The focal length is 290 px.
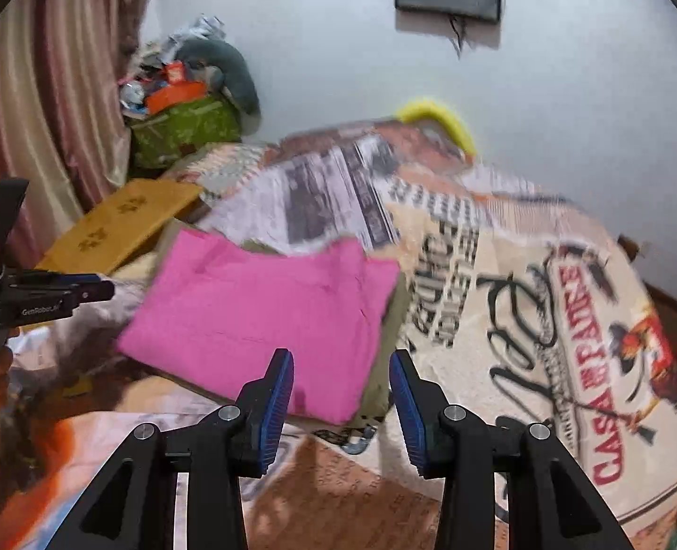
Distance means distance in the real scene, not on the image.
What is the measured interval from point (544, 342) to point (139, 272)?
0.53m

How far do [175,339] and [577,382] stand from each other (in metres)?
0.38

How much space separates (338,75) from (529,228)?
1138mm

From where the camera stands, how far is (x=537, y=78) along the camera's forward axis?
0.73 m

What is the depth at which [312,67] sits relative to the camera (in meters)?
1.09

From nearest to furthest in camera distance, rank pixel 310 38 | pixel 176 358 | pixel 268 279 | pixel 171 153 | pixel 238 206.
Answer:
pixel 176 358
pixel 268 279
pixel 238 206
pixel 310 38
pixel 171 153

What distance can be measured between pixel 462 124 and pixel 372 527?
50.55 inches

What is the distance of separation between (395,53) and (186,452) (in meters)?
1.31

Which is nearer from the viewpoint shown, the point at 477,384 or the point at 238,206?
the point at 477,384

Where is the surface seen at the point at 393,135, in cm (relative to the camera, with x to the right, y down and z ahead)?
(9.9, -25.5, 48.1)

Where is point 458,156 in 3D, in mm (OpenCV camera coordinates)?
(225, -225, 484)

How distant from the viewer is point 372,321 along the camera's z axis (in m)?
0.20

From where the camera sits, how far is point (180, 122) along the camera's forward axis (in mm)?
1046

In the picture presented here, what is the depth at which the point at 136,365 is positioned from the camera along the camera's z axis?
24.4cm

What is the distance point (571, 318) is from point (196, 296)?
39.3 cm

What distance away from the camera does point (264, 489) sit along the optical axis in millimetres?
156

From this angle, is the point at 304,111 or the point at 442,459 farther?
the point at 304,111

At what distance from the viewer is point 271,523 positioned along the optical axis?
0.14 metres

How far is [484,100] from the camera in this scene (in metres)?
0.90

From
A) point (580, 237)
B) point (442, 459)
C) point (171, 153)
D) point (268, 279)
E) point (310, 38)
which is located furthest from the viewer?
point (171, 153)

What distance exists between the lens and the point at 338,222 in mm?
403

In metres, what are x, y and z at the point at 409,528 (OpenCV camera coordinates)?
(0.049, 0.171, 0.137)
